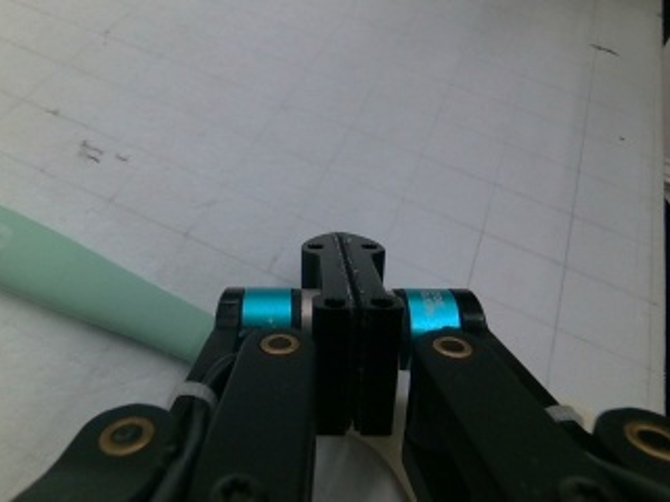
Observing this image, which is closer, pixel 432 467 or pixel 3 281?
pixel 432 467

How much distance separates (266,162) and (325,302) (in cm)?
7.1

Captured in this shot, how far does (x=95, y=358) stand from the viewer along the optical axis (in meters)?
0.10

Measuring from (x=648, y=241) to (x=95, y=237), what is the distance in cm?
15.7

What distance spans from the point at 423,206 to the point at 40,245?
102mm

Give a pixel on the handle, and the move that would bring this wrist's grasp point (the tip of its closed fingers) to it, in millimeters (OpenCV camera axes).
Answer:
(30,260), offset (-71, -5, -14)

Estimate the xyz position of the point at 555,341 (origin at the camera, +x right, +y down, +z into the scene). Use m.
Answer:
(0.055, 0.023, 0.119)

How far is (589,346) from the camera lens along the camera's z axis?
0.12 metres

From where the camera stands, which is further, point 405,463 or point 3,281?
point 3,281

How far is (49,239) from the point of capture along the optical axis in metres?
0.10

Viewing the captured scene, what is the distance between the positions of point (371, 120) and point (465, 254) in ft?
0.18

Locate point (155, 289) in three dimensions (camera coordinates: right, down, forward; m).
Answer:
(-0.042, 0.009, 0.103)

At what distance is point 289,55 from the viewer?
0.16 meters

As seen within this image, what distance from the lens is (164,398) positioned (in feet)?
0.31

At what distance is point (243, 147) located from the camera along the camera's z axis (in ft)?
0.45

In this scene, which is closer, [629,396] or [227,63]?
[629,396]

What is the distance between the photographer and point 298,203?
0.13m

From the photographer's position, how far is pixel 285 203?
12.8cm
